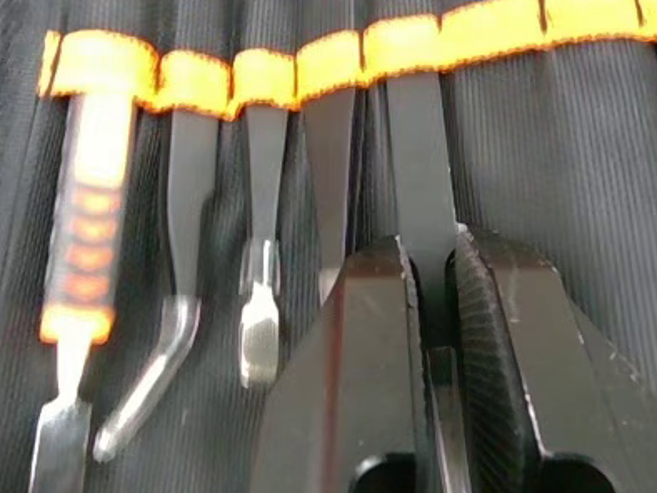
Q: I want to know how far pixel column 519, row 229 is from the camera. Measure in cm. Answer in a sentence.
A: Looking through the camera, pixel column 519, row 229 is about 9.9 cm away.
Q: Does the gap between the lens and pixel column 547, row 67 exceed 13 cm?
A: no
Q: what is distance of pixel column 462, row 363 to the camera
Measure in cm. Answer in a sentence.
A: The scene depth at pixel column 462, row 363 is 8.6 cm.
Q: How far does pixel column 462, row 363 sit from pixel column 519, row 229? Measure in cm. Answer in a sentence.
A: The distance from pixel column 519, row 229 to pixel column 462, row 363 is 2.5 cm.
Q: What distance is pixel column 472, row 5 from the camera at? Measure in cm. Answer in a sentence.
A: The distance between the lens and pixel column 472, row 5 is 10.8 cm.
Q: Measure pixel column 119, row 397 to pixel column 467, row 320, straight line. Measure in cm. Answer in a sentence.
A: The distance from pixel column 119, row 397 to pixel column 467, row 320 is 5.6 cm.
